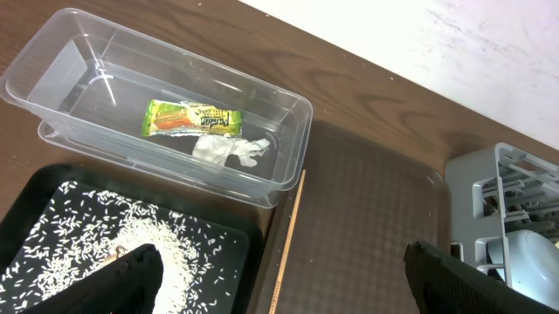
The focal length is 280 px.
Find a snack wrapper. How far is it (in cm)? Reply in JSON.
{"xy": [189, 118], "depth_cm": 41.0}
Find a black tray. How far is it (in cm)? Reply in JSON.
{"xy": [57, 174], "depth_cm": 34.6}
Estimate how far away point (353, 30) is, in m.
0.541
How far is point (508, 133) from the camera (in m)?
0.642
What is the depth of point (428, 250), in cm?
8.9
